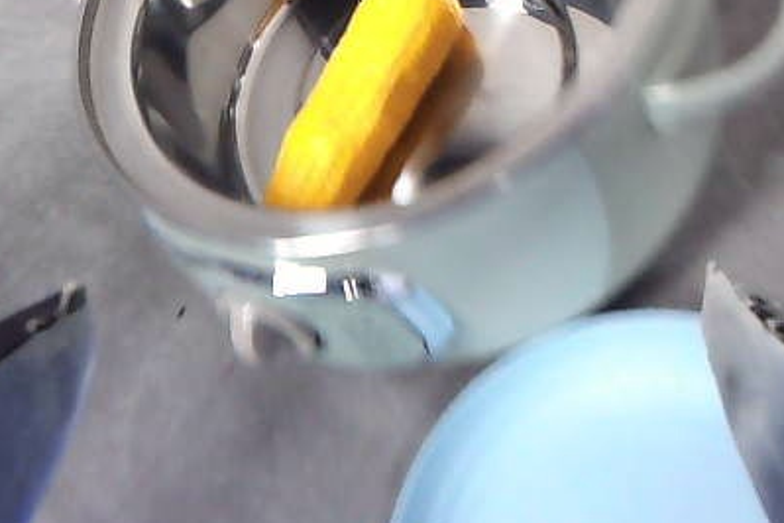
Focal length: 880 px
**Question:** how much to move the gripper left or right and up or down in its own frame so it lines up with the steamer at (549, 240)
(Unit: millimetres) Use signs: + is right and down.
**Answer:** (47, 64)

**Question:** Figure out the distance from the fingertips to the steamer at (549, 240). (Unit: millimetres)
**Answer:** 165

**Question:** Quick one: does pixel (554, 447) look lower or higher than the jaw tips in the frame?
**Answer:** lower

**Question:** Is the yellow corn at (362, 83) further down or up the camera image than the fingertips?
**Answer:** up

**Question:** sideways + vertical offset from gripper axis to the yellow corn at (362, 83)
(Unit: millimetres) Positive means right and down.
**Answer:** (-17, 36)

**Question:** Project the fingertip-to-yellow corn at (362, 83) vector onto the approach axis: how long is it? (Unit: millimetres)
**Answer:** 226

